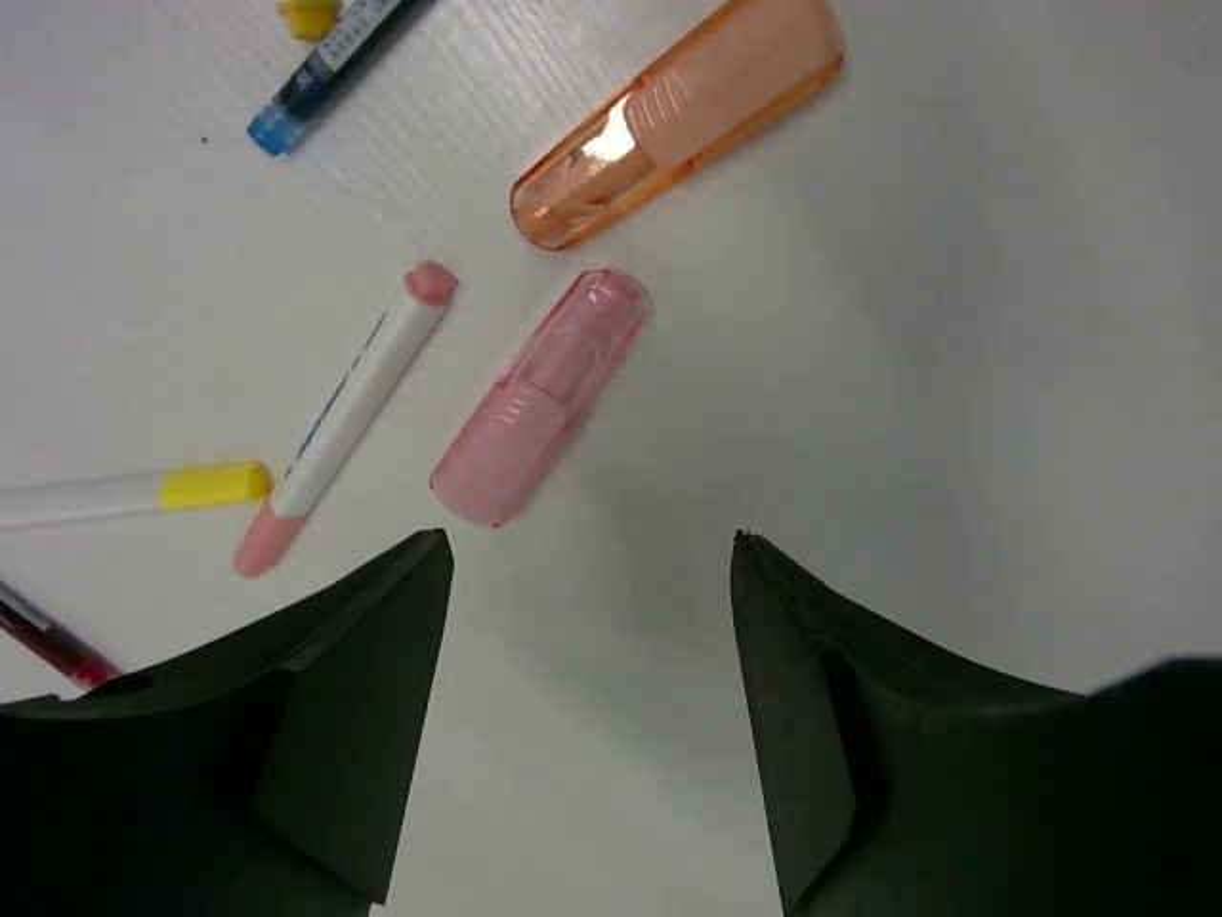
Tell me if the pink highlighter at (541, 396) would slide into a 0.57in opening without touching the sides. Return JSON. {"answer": false}
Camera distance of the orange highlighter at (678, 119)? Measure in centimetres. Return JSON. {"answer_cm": 17.1}
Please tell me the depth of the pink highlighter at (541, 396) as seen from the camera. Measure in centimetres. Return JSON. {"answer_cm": 20.6}
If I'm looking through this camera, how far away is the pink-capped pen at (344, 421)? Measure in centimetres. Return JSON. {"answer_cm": 21.9}
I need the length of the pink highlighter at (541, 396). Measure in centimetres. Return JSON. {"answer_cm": 8.6}
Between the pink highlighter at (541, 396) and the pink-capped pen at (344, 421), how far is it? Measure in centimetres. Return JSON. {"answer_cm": 6.1}
